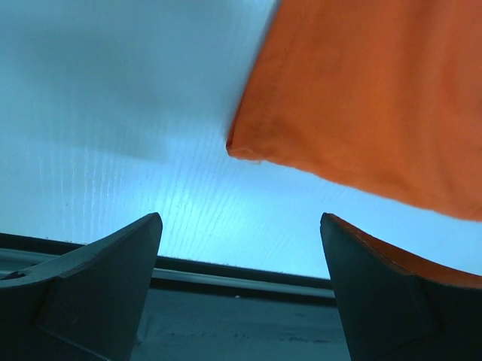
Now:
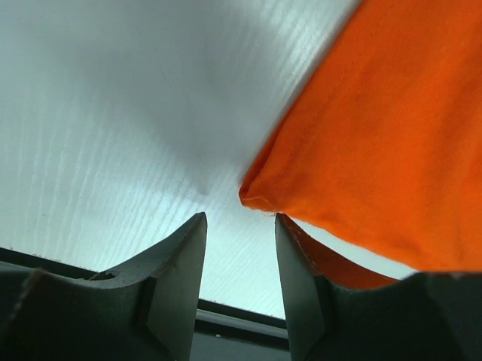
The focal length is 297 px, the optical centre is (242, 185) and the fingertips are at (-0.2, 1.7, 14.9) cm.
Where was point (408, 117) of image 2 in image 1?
[367, 53]
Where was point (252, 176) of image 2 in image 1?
[233, 128]
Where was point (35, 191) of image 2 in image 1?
[55, 186]
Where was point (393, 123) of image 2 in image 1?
[354, 60]
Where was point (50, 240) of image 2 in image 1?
[77, 225]
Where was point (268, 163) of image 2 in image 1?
[245, 114]
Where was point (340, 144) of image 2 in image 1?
[308, 87]
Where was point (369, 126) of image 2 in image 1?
[333, 66]
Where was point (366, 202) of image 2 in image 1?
[345, 141]
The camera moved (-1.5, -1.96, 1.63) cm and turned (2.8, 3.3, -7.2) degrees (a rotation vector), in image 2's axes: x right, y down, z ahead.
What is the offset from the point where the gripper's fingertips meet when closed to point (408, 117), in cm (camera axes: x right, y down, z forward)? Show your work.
Match in image 1: (367, 53)
Lens distortion: small
With the camera's turn undone = (367, 53) rotated by (-2.8, -3.3, 7.2) degrees = (359, 88)
Shift in x = 359 - 408 = -49 px
Pixels from centre = 359 - 242 = 117 px
Depth = (focal length · move right - pixels from centre · move ahead) / shift = (297 · (-1.5) - 117 · 1.63) / (-49) = (-445.5 - 190.71) / (-49) = -636.21 / (-49) = 13.0 cm
Right of the camera = (x - centre x) · depth / focal length = (408 - 242) · 13.0 / 297 = 7.3 cm
Down from the camera = (y - centre y) · depth / focal length = (117 - 185) · 13.0 / 297 = -3.0 cm
Offset = (right, down, depth) - fingertips = (7.3, -3.0, 13.0) - (-0.2, 1.7, 14.9) = (7.5, -4.7, -1.9) cm
Between the fingers? no
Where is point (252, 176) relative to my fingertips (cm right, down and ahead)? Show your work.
Match in image 1: (233, 128)
Lens distortion: small
With the camera's turn undone = (233, 128) rotated by (-2.8, -3.3, 7.2) degrees = (222, 141)
Shift in y = 141 - 176 = -35 px
Pixels from centre = 141 - 185 = -44 px
Depth = (focal length · move down - pixels from centre · move ahead) / shift = (297 · (-1.96) - (-44) · 1.63) / (-35) = (-582.12 - (-71.72)) / (-35) = -510.4 / (-35) = 14.6 cm
Right of the camera = (x - centre x) · depth / focal length = (252 - 242) · 14.6 / 297 = 0.5 cm
Down from the camera = (y - centre y) · depth / focal length = (176 - 185) · 14.6 / 297 = -0.4 cm
Offset = (right, down, depth) - fingertips = (0.5, -0.4, 14.6) - (-0.2, 1.7, 14.9) = (0.7, -2.1, -0.3) cm
Between the fingers? maybe
